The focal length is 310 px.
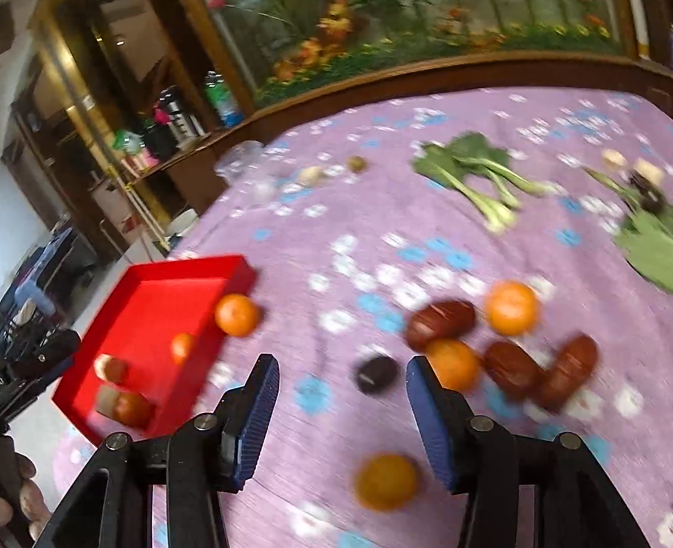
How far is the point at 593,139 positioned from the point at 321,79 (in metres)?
1.188

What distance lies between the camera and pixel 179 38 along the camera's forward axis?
1.128 metres

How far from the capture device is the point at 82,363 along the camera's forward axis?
0.303m

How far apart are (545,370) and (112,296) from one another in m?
0.491

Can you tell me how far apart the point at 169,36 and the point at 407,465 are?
6.046 ft

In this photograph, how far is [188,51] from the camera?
119.9 centimetres

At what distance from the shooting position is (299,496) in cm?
15.3

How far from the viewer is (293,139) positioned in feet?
2.089

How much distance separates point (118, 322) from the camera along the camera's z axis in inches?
14.15

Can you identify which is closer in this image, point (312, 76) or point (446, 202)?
point (446, 202)

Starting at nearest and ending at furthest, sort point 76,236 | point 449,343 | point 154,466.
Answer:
point 154,466 < point 449,343 < point 76,236

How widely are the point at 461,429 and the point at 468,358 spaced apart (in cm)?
9.1

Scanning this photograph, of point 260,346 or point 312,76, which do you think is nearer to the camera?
point 260,346

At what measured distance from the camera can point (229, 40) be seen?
1.128 meters

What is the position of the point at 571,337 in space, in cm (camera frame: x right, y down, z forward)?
(15.2, 4.0, 15.8)

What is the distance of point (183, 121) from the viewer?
1.539 meters

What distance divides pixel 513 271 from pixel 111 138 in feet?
7.470

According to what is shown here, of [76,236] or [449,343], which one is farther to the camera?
[76,236]

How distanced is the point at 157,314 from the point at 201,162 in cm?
136.4

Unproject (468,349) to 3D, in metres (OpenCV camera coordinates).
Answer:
(0.075, 0.042, 0.161)

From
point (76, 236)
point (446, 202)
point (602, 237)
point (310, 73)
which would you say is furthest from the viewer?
point (76, 236)

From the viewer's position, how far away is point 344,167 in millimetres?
446

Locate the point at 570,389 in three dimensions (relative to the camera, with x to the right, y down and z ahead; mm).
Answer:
(124, 60, 122)
